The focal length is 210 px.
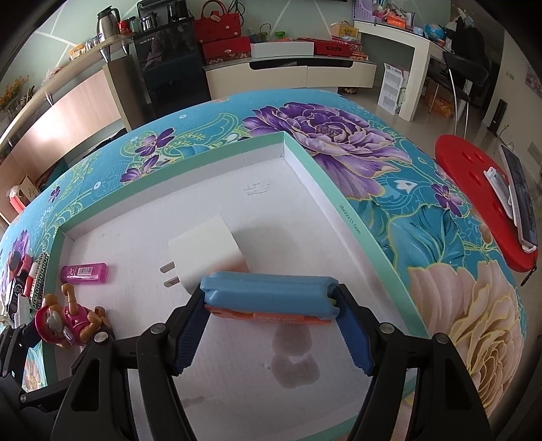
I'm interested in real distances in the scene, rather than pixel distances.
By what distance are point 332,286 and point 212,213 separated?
0.390 feet

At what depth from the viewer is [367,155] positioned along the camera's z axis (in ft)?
0.671

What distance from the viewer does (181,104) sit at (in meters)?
0.940

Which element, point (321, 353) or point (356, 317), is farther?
point (321, 353)

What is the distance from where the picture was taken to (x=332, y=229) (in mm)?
157

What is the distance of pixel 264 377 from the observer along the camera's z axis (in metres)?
0.103

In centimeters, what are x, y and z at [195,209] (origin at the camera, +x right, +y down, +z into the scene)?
(-6.7, -2.1, 17.7)

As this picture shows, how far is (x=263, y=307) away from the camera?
0.092 metres

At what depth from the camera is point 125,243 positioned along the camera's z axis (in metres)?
0.163

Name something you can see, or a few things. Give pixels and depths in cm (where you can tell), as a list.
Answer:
- white plug charger (207, 249): 12.3 cm
- red stool (481, 200)

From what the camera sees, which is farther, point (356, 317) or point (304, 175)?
point (304, 175)

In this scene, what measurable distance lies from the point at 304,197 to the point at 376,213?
2.55 inches

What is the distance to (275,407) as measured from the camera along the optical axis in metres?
0.092

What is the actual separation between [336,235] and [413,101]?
164.2 cm

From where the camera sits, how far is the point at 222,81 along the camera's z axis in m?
0.944

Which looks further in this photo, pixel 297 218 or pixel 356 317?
pixel 297 218

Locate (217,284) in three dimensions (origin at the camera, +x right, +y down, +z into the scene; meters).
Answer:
(-0.025, 0.024, 0.094)

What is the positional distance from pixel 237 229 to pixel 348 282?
9.3 cm
